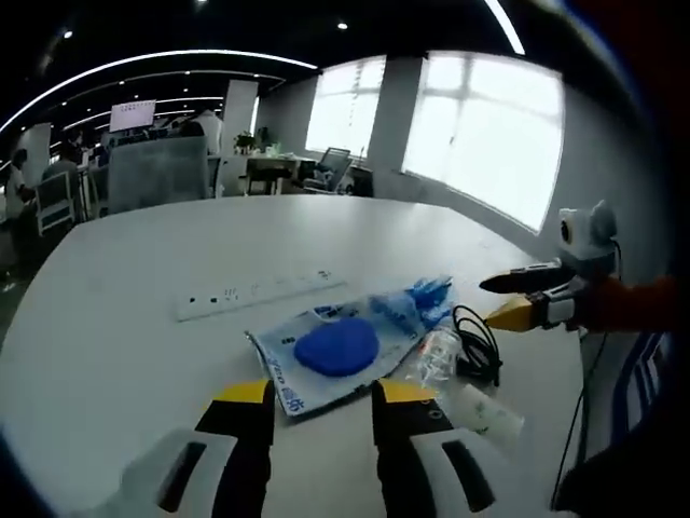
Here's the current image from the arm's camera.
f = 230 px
Camera distance of the point at (366, 201)?
90.0 cm
Camera distance of the point at (415, 135)?
226.6 cm
Camera distance of the point at (511, 391)?
22.4 cm
Camera distance of the point at (405, 263)?
48.7 cm
Camera distance of the point at (191, 138)?
71.2 cm
Camera distance of the point at (283, 413)?
19.2 cm
camera to the point at (411, 124) distance pls
219.9 cm
how far between the point at (411, 124) and the point at (191, 138)
244.5 cm
